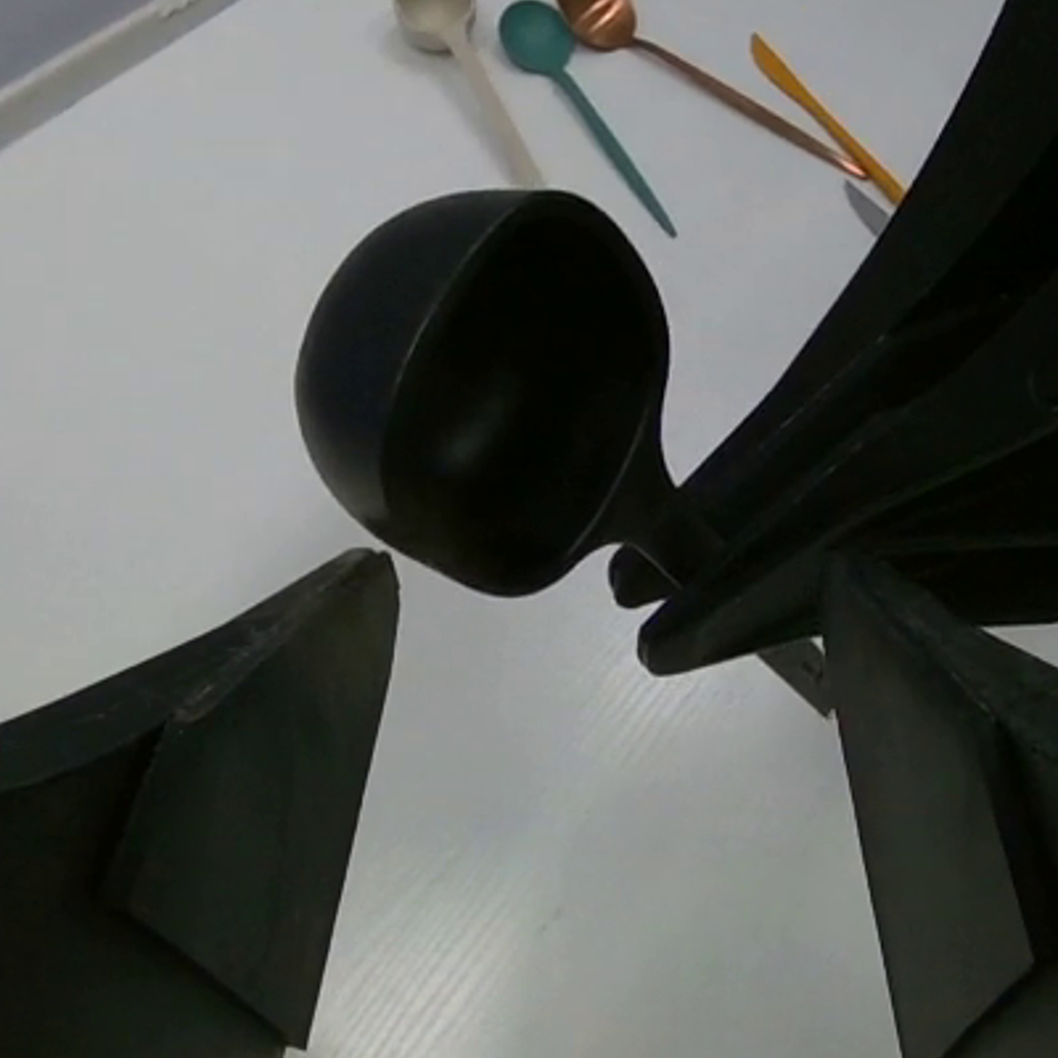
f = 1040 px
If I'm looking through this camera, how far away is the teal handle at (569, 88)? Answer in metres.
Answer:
Roughly 0.58 metres from the viewpoint.
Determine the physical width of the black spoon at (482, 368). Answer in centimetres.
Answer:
About 5 centimetres.
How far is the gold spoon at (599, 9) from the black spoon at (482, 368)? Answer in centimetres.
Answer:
About 52 centimetres, straight-line.
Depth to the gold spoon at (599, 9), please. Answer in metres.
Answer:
About 0.59 metres.
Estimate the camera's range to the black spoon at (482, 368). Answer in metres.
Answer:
I'd say 0.13 metres.
